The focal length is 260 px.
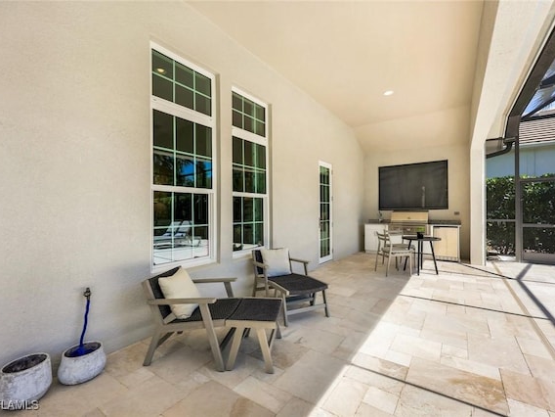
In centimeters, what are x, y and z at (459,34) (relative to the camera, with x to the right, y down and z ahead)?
(233, -221, 321)

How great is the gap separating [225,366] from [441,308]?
2.79 m

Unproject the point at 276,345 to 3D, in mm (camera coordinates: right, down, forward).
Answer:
(-7, 1298, 2444)

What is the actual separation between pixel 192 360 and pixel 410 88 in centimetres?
544

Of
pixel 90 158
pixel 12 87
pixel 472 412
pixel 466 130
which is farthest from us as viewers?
pixel 466 130

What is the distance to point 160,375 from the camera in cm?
204

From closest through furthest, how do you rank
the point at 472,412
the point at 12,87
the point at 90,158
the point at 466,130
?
the point at 472,412 < the point at 12,87 < the point at 90,158 < the point at 466,130

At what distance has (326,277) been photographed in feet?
15.8

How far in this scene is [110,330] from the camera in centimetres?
235

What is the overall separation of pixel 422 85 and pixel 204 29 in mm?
3851

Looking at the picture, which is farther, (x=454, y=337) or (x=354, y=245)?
(x=354, y=245)

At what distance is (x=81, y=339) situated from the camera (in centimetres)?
207

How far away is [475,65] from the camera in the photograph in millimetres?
3871

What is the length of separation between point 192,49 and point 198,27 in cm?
29

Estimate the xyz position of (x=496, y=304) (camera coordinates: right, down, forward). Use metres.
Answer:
(2.96, 1.30, 3.37)

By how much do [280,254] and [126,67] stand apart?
271 centimetres

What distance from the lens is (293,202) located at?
187 inches

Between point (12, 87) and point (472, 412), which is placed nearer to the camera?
point (472, 412)

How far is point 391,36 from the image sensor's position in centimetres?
328

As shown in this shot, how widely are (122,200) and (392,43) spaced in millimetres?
3818

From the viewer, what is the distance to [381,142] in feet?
24.3

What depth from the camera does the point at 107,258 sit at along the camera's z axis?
233 centimetres
